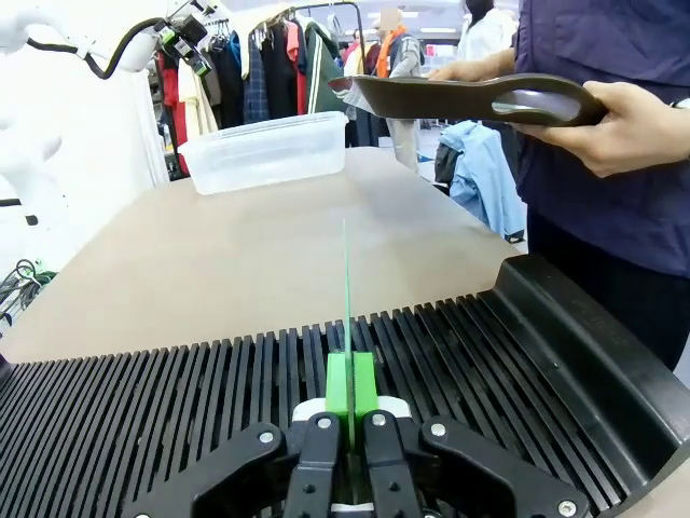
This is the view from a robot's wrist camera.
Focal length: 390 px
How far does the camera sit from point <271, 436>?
approx. 9.8 cm
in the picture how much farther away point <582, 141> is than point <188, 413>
approx. 5.5 cm
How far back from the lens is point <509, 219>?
approx. 188.8 cm
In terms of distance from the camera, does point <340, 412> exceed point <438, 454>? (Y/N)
Y
